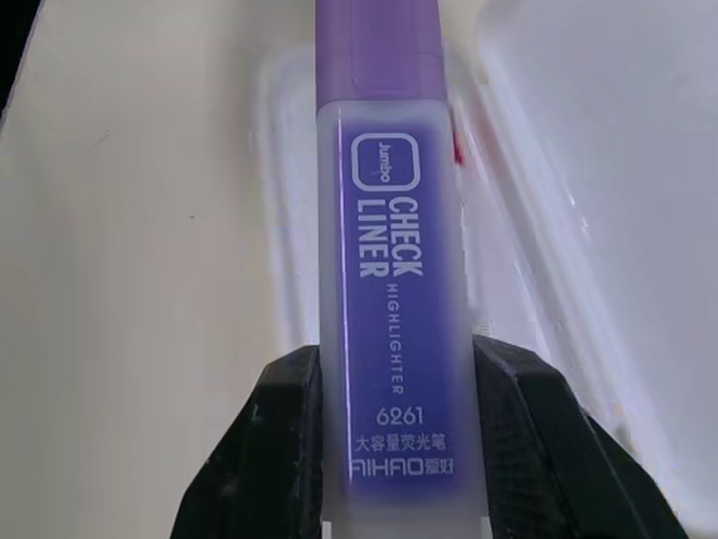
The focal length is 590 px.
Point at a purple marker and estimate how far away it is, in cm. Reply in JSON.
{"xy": [403, 471], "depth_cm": 8.3}
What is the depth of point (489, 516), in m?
0.083
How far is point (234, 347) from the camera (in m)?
0.184
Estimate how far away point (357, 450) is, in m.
0.084
